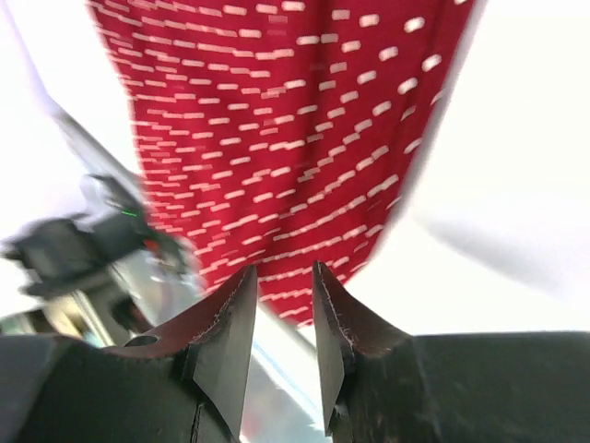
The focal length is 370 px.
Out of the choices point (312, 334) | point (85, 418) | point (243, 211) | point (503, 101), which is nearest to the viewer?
point (85, 418)

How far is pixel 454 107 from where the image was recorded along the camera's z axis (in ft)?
0.381

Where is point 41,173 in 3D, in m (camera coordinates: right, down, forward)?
(-0.456, -0.091, 0.643)

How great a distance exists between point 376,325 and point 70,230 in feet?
1.427

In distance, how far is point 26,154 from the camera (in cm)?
61.2

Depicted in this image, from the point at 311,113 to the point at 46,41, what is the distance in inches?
18.29

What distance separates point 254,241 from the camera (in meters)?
0.201

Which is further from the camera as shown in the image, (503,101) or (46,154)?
(46,154)

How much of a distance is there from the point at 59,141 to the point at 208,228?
0.579m

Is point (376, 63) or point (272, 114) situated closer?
point (376, 63)

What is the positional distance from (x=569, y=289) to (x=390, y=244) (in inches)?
2.74

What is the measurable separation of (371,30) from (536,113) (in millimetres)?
56

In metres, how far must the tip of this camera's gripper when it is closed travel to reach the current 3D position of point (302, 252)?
0.048

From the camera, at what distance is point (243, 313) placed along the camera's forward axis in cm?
11.2

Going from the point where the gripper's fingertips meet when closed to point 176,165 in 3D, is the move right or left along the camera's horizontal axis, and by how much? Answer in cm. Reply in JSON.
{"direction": "left", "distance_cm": 6.8}

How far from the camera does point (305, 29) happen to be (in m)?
0.130

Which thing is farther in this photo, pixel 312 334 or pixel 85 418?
pixel 312 334

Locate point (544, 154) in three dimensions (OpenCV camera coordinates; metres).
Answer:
(0.071, -0.020, 0.103)

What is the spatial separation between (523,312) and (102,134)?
48.6 centimetres

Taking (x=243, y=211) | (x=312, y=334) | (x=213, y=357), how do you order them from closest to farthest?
(x=213, y=357) < (x=243, y=211) < (x=312, y=334)

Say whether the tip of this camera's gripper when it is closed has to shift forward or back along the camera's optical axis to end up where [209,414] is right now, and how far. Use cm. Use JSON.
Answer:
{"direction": "back", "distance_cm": 7.7}

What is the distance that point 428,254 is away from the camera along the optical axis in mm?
154

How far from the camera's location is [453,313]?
0.521 feet

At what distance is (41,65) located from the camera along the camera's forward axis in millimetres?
517

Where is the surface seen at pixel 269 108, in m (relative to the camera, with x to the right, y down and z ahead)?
(-0.012, -0.051, 0.159)

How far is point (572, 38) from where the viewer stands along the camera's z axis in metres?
0.087

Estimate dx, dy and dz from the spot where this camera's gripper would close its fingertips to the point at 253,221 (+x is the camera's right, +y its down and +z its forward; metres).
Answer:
(-0.018, -0.021, 0.043)
